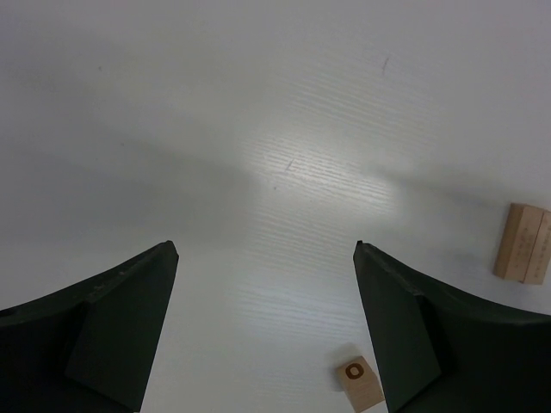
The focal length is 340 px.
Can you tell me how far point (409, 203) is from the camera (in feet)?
0.990

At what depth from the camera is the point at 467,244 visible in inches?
12.78

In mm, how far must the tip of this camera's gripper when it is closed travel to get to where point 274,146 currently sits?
134

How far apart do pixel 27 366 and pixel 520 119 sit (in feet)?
1.249

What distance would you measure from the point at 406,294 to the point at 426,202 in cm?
24.0

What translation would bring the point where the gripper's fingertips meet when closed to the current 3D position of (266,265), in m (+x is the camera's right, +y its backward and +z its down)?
(-0.004, -0.136, 0.031)

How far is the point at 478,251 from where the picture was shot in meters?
0.329

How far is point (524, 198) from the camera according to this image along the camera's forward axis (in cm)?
32.7

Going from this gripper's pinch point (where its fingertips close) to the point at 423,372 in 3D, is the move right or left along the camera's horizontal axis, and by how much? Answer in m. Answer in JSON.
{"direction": "right", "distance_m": 0.041}

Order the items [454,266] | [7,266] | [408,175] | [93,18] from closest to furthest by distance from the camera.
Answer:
[93,18] → [7,266] → [408,175] → [454,266]

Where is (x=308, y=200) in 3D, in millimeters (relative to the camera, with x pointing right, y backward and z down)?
(25, -282, -5)

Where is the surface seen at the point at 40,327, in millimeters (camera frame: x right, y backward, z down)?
(-47, -65, 24)

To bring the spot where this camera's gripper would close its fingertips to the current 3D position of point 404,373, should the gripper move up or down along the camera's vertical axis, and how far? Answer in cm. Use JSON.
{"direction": "down", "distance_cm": 2.8}

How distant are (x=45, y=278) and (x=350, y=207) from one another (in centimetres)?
24.6

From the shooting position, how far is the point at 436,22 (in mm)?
272

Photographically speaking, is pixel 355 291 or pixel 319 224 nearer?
pixel 319 224

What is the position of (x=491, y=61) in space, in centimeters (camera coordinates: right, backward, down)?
(18.4, -28.9, -12.6)

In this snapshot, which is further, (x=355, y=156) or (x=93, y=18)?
(x=355, y=156)

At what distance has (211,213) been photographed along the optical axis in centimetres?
26.7

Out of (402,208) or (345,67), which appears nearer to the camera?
(345,67)

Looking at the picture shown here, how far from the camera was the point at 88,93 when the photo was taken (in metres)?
0.232

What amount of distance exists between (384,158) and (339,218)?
6.4 cm

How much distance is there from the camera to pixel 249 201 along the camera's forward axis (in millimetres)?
271

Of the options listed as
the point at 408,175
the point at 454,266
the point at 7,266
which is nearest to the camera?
the point at 7,266

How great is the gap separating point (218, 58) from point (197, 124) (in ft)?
0.164

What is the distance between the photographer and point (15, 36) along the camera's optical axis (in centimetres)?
21.7

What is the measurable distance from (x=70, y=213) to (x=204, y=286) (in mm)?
115
